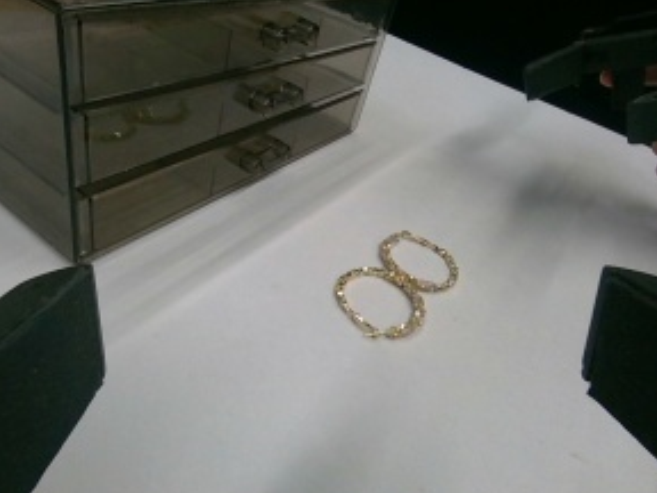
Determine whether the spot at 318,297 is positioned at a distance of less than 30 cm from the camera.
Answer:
yes
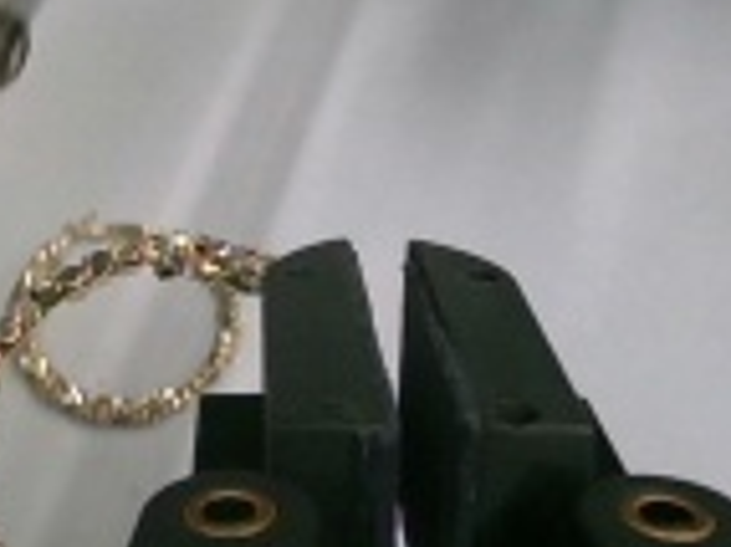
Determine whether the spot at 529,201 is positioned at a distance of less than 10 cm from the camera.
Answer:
no
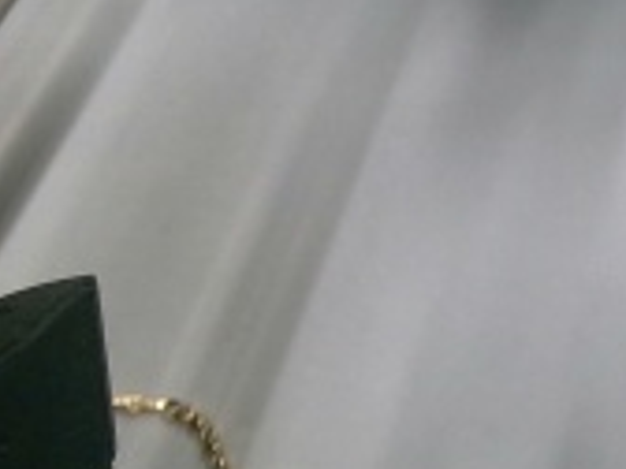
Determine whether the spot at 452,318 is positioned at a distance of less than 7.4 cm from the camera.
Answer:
no
